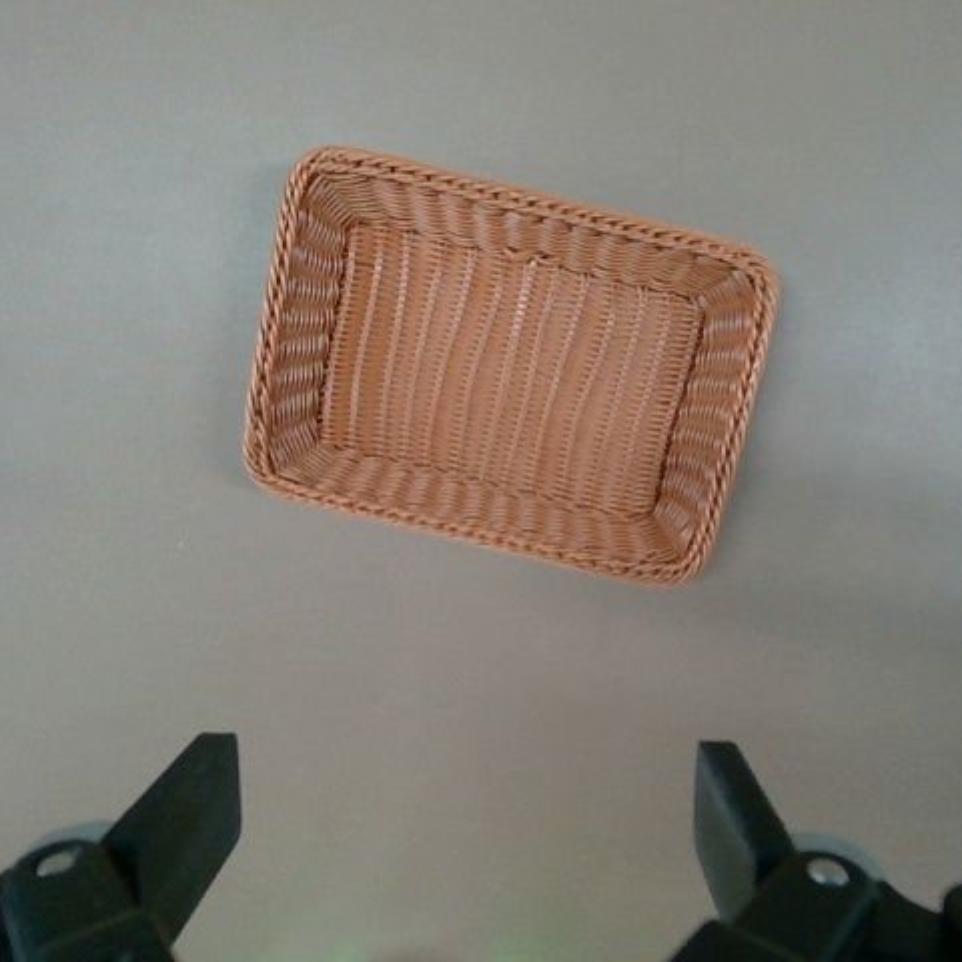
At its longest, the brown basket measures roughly 34.5 cm.
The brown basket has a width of 24.4 cm.
